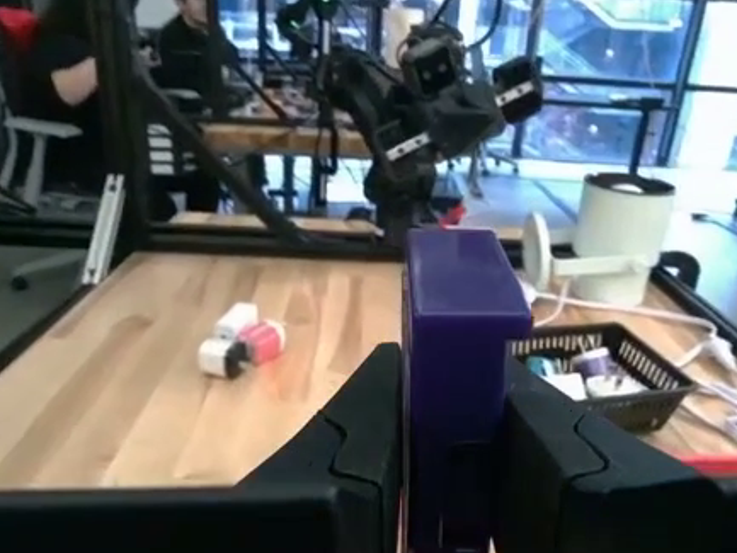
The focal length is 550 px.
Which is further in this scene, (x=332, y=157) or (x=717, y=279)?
(x=717, y=279)

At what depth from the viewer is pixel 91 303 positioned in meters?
0.632

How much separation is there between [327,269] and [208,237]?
18.5 cm

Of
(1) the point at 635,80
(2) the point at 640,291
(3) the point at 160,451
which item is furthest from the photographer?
(1) the point at 635,80

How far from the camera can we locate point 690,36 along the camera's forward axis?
4114mm

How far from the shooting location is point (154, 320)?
601mm

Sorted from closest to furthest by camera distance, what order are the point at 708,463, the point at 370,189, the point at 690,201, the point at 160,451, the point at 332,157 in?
the point at 708,463, the point at 160,451, the point at 370,189, the point at 332,157, the point at 690,201

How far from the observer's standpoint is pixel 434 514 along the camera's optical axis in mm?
87

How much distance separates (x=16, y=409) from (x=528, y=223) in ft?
1.916

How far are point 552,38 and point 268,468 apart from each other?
4.767 m

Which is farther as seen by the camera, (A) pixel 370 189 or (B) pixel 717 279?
(B) pixel 717 279

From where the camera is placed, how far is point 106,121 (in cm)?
71.3

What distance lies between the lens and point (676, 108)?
430.9 cm

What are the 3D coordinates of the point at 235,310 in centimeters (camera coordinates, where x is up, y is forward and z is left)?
(-3.4, 55.4, 13.1)

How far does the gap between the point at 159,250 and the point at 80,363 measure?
289 millimetres

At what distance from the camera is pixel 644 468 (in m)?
0.059

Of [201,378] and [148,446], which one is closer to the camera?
[148,446]

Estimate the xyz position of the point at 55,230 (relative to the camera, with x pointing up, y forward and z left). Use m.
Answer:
(0.065, 0.800, 0.443)

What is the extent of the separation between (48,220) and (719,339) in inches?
34.68

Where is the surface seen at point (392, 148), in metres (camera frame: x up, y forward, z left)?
(0.132, 0.574, -0.025)

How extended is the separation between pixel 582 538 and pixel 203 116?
1.923m

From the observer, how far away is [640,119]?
13.996ft

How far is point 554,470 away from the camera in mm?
61
